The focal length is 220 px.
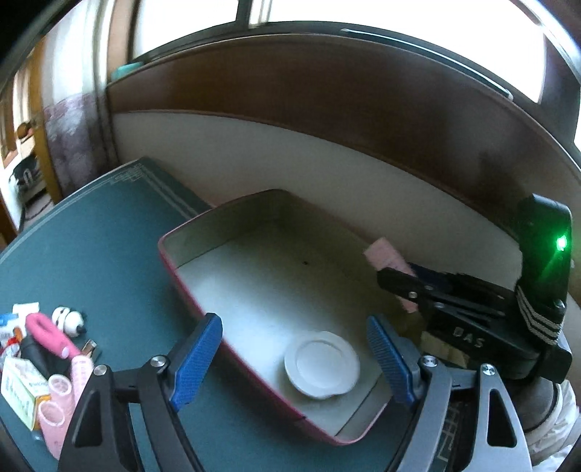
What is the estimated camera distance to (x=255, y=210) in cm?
26.7

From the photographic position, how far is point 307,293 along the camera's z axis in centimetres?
24.2

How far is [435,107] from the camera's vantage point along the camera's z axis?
123 millimetres

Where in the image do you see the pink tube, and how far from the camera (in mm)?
[387,258], 181 mm

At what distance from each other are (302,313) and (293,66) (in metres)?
0.253

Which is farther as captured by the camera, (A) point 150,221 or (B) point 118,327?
(A) point 150,221

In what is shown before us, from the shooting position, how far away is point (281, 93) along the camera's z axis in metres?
0.188

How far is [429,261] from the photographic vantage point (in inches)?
8.34

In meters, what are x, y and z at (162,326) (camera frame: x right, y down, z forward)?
(-0.131, 0.072, 0.189)

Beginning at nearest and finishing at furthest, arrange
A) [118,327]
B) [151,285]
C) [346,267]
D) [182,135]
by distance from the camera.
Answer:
1. [118,327]
2. [151,285]
3. [346,267]
4. [182,135]

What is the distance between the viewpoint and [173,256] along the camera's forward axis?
0.704 feet

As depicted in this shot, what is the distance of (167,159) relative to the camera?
1.243 ft

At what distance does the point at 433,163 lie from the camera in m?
0.153

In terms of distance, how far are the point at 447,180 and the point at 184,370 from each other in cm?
22.3

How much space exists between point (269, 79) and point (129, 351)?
312 mm

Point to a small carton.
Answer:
(20, 390)

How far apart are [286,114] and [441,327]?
23.8 centimetres

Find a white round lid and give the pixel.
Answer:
[321,365]

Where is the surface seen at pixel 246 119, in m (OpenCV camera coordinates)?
(-0.056, -0.163, 0.230)

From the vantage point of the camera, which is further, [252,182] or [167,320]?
[252,182]
